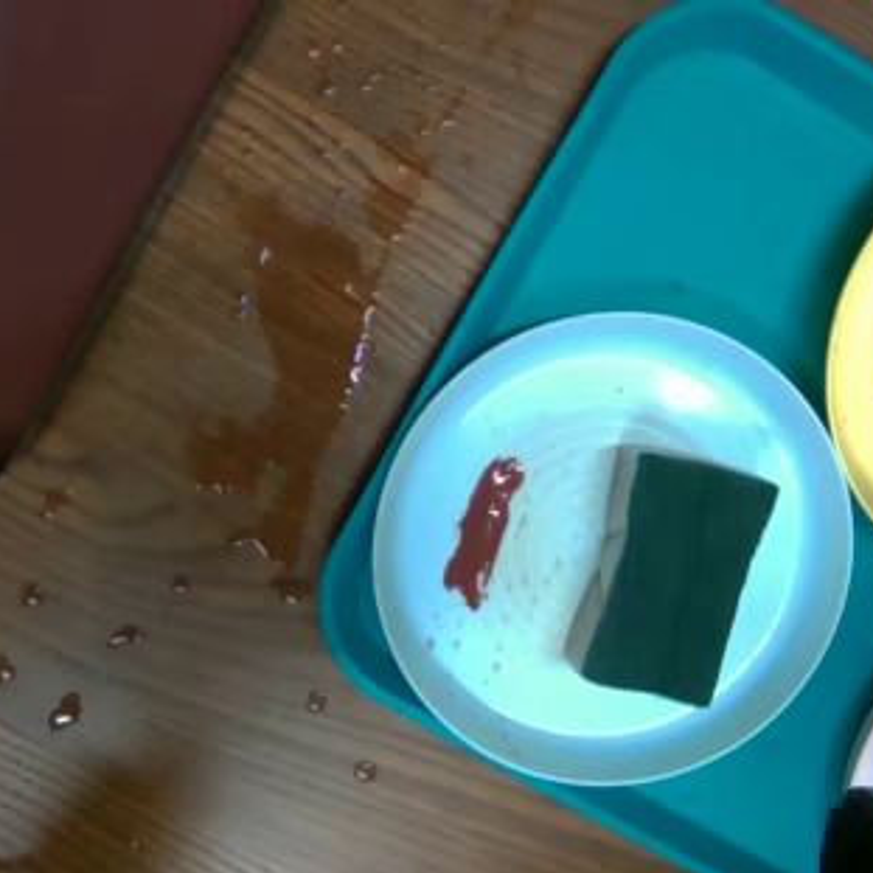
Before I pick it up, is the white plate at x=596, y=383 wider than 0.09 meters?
Yep
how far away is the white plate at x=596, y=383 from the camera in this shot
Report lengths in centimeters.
Approximately 35.9 centimeters
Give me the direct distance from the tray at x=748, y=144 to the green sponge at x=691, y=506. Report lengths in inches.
Approximately 5.6 inches
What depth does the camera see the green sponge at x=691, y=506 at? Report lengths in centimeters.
Approximately 33.9 centimeters
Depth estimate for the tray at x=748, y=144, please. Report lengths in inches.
Approximately 13.8 inches
